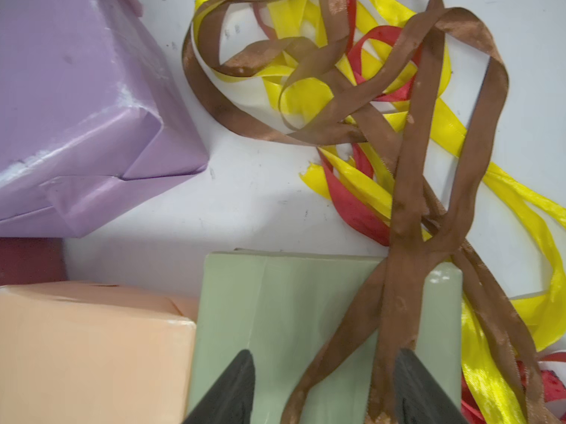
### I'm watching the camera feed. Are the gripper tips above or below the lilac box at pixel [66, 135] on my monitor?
The gripper tips appear below the lilac box at pixel [66, 135] in the photo.

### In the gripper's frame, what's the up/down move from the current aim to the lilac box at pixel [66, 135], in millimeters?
The lilac box is 64 millimeters up.

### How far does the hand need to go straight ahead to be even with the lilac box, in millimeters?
I'd say 78 millimeters.

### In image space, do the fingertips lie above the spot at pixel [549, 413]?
Yes.

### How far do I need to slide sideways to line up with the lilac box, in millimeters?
About 137 millimeters to the left, I think.

